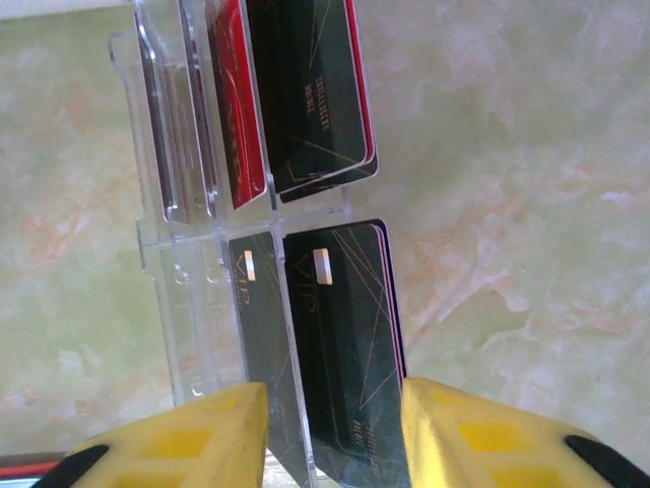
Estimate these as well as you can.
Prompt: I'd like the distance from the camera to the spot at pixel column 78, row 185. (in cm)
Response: 21.5cm

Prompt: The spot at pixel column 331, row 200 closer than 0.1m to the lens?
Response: No

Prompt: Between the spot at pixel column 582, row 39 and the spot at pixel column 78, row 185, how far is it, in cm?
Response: 28.4cm

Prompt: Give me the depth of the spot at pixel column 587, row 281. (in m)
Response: 0.212m

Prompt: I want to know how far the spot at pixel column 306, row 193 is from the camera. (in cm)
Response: 12.9cm

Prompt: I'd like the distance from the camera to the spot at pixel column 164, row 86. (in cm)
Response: 18.7cm

